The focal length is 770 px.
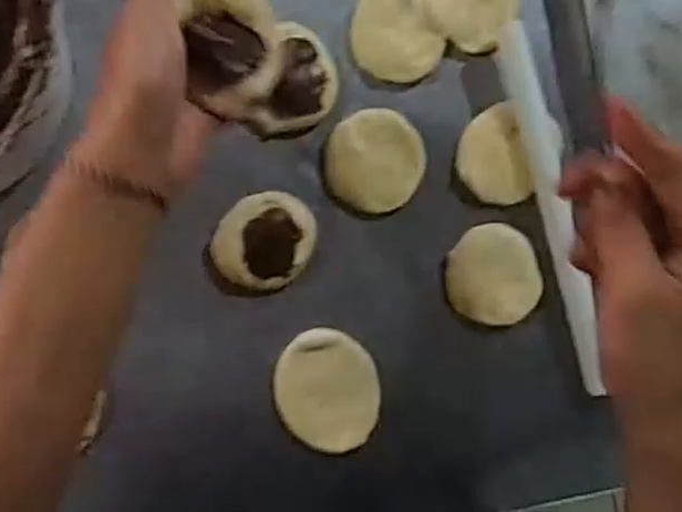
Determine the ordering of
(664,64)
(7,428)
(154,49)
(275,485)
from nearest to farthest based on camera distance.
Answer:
(7,428) → (154,49) → (275,485) → (664,64)

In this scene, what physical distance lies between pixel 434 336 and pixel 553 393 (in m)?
0.099

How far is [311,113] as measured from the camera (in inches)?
22.86

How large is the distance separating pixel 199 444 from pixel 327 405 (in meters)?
0.098

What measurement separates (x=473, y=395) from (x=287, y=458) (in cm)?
15.1

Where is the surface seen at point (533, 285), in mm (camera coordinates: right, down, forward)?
(147, 23, 588)

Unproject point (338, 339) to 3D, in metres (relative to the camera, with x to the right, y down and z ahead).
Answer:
(-0.002, 0.063, 0.578)

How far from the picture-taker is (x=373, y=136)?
0.582 m

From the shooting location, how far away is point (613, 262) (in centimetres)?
33.3

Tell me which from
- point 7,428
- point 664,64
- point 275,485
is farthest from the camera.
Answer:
point 664,64

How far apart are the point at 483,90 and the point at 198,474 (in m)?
0.361

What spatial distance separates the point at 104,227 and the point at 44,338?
57 mm

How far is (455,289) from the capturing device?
59.9 cm

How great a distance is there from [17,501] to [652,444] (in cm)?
28.8

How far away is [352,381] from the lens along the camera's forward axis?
582 mm

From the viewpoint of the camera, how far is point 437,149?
1.980 ft

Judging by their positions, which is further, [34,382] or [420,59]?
[420,59]

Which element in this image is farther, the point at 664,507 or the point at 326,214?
the point at 326,214

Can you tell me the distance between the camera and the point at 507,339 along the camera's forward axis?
1.953 feet

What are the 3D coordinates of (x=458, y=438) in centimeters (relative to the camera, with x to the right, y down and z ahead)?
(9.1, 14.1, 59.3)

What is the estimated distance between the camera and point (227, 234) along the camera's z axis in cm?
56.8

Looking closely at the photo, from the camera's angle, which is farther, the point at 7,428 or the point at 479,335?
the point at 479,335

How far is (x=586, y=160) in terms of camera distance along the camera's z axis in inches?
13.84
